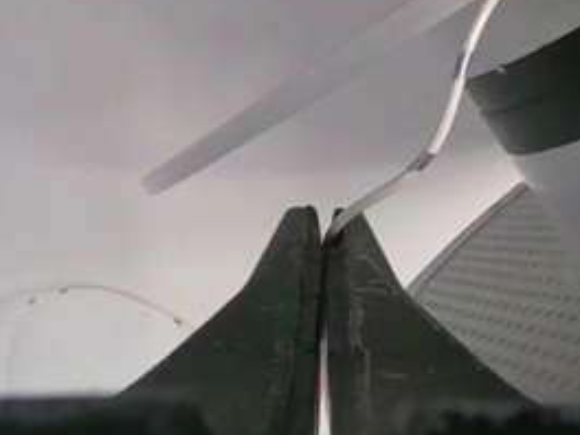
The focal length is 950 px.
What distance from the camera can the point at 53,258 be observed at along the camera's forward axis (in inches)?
14.75

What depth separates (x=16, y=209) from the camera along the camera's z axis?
37.2 cm

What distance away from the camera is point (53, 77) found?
0.345 m

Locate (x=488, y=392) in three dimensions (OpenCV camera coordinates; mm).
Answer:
(17, 15, 82)

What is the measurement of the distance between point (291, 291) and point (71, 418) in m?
0.072

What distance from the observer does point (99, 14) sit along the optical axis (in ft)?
1.081

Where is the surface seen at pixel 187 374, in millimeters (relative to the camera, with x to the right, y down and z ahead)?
(-9, 13, 85)

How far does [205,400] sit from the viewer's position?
77 mm

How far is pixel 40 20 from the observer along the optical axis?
33.8 centimetres

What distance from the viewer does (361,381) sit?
0.082 metres

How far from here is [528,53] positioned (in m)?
0.149

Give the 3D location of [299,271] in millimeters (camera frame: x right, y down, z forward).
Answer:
(1, 6, 114)

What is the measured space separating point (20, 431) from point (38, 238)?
350mm

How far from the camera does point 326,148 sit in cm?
31.9
